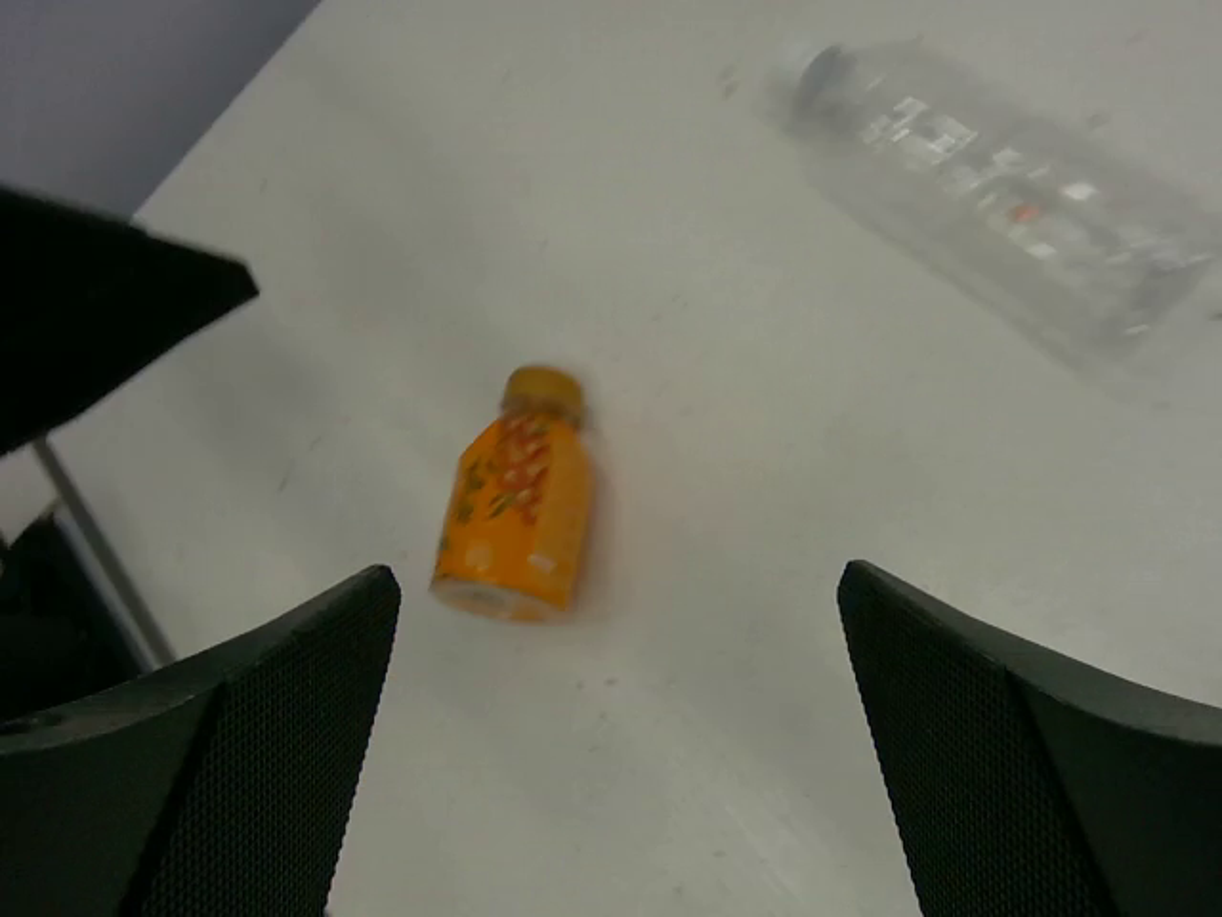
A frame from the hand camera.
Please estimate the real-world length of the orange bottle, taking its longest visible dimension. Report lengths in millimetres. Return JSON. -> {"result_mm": 119}
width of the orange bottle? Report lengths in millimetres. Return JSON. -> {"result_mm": 61}
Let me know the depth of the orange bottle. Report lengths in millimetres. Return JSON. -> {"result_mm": 321}
